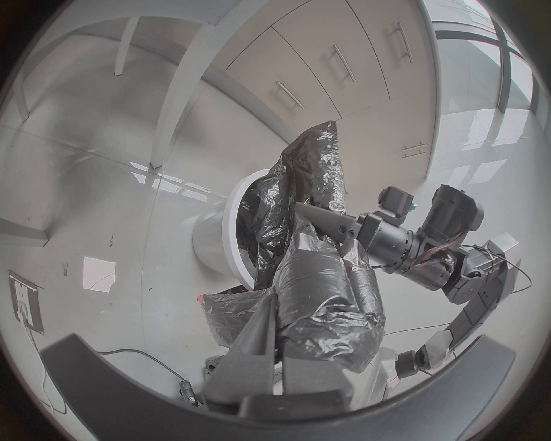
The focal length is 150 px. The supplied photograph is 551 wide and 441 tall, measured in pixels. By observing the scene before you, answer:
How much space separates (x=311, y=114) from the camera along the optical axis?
53.8 cm

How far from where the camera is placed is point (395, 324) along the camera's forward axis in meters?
0.72

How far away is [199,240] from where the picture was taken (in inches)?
12.57

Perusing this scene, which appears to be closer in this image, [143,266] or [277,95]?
[143,266]

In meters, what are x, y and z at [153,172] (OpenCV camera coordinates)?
(-0.309, -0.123, 0.299)

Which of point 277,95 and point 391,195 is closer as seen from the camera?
point 391,195

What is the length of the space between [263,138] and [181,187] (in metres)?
0.46

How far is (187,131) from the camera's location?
1.232 ft

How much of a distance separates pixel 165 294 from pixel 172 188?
266 millimetres

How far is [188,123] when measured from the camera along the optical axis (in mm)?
377

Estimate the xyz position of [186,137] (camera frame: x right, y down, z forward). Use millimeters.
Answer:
(-270, -254, 372)

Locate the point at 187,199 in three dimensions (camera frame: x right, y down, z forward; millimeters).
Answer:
(-237, -58, 364)

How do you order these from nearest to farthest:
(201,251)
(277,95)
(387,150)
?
(201,251)
(277,95)
(387,150)

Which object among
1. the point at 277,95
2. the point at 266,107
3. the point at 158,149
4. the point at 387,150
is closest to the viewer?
the point at 158,149

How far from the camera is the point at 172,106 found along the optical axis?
0.509 ft

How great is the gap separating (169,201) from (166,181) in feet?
0.18

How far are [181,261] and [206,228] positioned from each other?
0.448ft

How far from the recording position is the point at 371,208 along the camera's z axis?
1073 millimetres

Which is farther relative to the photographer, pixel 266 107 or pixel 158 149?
pixel 266 107

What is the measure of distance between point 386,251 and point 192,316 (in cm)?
44.4

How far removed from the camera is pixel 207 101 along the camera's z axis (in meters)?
0.43

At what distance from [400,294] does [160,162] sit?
138.8 centimetres

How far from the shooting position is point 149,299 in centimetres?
25.1
